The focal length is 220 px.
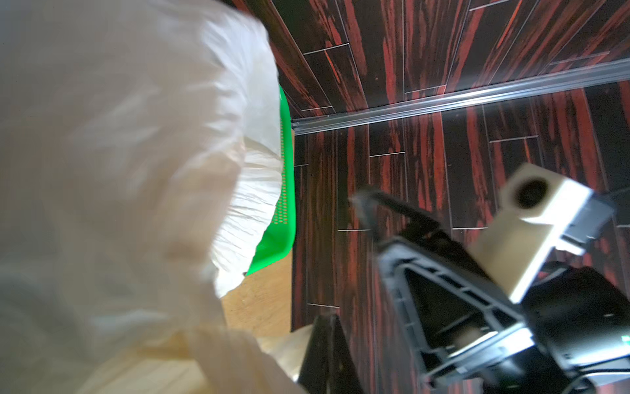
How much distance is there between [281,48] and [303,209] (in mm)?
448

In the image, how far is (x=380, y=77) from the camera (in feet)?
1.866

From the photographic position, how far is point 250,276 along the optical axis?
0.529 m

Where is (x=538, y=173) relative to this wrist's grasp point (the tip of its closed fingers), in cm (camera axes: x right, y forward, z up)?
(14.1, 5.0, 6.7)

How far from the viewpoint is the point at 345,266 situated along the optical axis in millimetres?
699

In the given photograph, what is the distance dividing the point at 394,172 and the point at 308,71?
0.364 m

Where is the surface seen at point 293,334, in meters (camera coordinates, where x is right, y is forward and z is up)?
(-0.012, 0.095, -0.055)

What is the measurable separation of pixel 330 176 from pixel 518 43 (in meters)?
0.535

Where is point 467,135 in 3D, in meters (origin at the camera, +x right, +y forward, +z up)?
(0.415, 0.635, 0.172)

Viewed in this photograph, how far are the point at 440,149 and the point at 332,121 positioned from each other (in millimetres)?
349

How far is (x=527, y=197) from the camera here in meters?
0.148

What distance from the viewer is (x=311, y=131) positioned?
794 millimetres

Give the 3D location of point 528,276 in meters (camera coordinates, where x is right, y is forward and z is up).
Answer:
(0.130, 0.139, -0.045)

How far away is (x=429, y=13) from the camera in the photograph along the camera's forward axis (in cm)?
40.1

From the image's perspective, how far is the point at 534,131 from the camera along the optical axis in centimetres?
58.6

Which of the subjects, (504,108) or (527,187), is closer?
(527,187)

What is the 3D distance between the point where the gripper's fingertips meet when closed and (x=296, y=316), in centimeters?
71.0

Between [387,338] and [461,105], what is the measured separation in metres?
0.666

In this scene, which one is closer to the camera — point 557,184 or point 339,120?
point 557,184

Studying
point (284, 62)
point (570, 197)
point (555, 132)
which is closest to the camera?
point (570, 197)

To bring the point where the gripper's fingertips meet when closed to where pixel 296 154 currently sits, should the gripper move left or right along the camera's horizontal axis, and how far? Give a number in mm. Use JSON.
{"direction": "left", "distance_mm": 94}

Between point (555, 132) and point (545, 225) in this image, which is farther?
point (555, 132)

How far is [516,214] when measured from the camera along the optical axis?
151mm

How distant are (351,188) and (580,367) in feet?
1.951

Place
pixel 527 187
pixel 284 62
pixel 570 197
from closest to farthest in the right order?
1. pixel 570 197
2. pixel 527 187
3. pixel 284 62

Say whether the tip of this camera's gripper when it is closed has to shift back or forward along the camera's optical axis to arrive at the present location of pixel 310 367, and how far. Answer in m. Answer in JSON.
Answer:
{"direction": "back", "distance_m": 0.029}

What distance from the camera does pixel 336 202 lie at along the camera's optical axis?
73.5 cm
